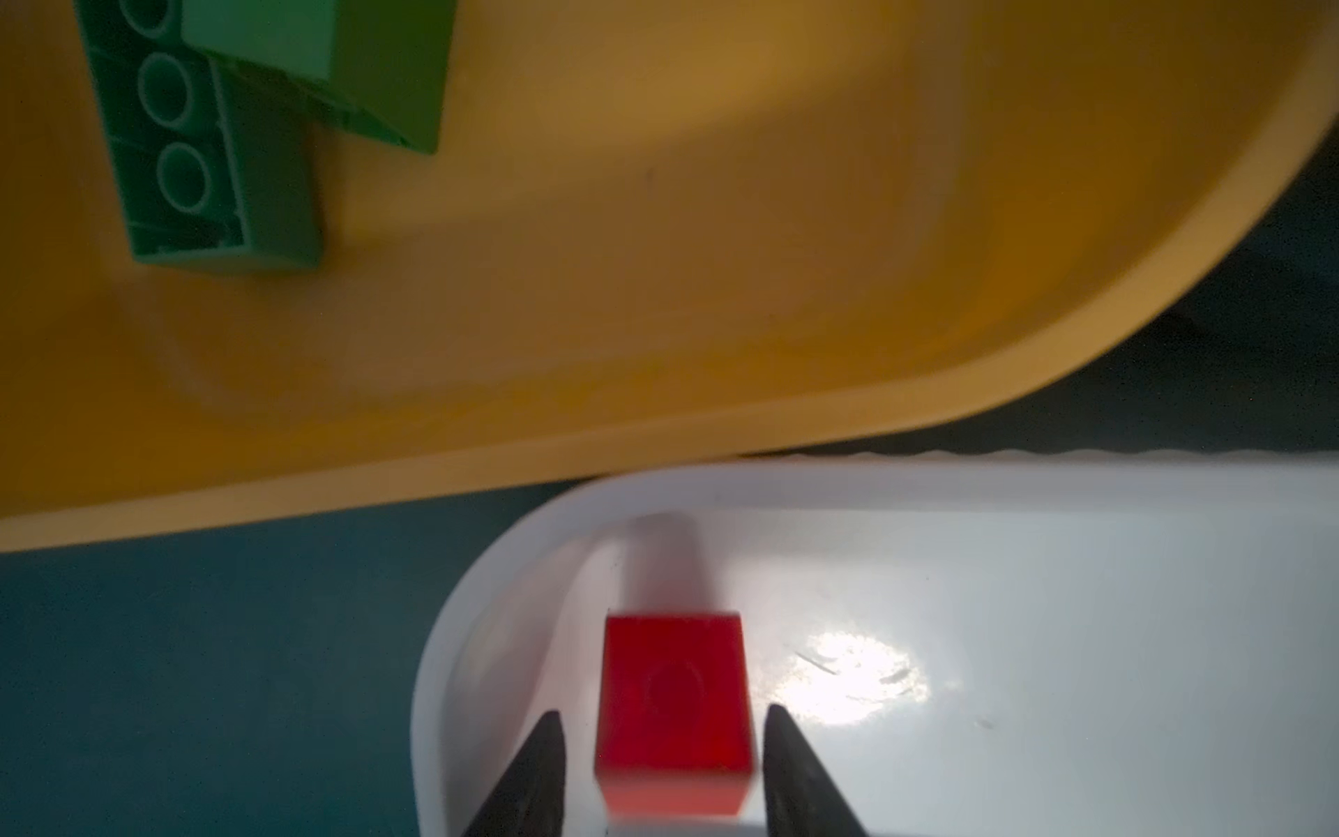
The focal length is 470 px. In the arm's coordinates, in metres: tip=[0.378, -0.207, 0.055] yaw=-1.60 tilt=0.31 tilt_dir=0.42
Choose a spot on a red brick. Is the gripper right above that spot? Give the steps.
Red brick: pixel (674, 689)
Spot straight below the gripper: (656, 732)
Gap right in the image ≈ 0.004 m
Gap up in the image ≈ 0.007 m
Image right, in the arm's axes = (cos(yaw), sin(yaw)) = (cos(-1.60), sin(-1.60)) = (-0.029, -1.000)
Image up, in the arm's axes = (-sin(yaw), cos(yaw)) = (1.000, -0.029)
Move = gap right × image right + gap up × image up = 0.004 × (-0.029, -1.000) + 0.007 × (1.000, -0.029) = (0.007, -0.004) m
Target = tip + move = (0.378, -0.207) + (0.007, -0.004) = (0.385, -0.211) m
Distance to move = √(0.007² + (-0.004)²) = 0.008 m
Lined up (within 0.02 m)? 0.008 < 0.02, so yes
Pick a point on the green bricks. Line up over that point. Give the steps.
Green bricks: pixel (218, 159)
Spot straight below the gripper: (656, 732)
Gap right in the image ≈ -0.099 m
Gap up in the image ≈ 0.109 m
Image right, in the arm's axes = (cos(yaw), sin(yaw)) = (cos(-1.60), sin(-1.60)) = (-0.029, -1.000)
Image up, in the arm's axes = (-sin(yaw), cos(yaw)) = (1.000, -0.029)
Move = gap right × image right + gap up × image up = -0.099 × (-0.029, -1.000) + 0.109 × (1.000, -0.029) = (0.112, 0.096) m
Target = tip + move = (0.378, -0.207) + (0.112, 0.096) = (0.490, -0.111) m
Distance to move = √(0.112² + 0.096²) = 0.148 m
Lined up before the move (within 0.02 m)? 0.148 ≥ 0.02, so no
